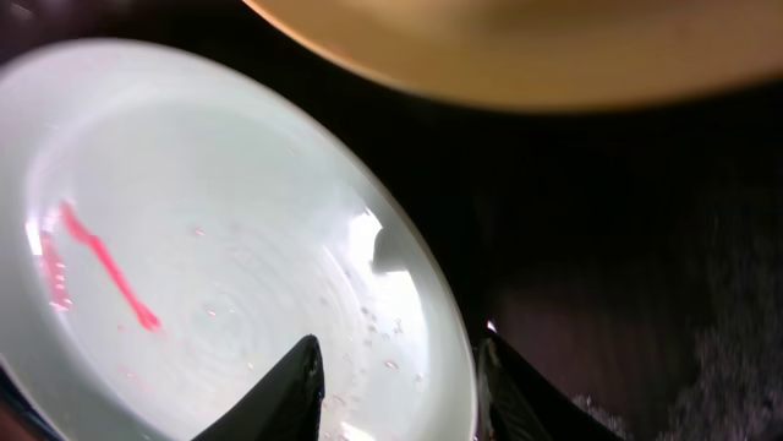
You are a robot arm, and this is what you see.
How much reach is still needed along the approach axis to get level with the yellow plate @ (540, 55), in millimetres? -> approximately 20 millimetres
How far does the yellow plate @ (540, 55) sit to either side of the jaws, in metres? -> 0.03 metres right
